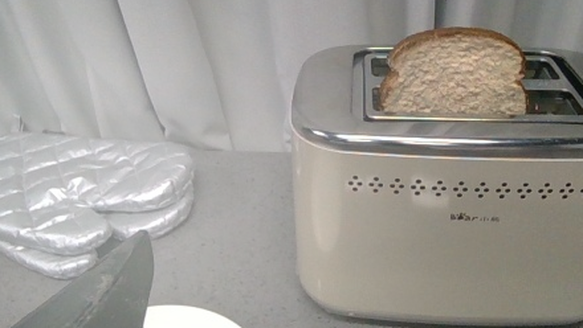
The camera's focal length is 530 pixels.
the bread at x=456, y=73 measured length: 8.9 centimeters
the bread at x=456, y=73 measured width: 5.8 centimeters
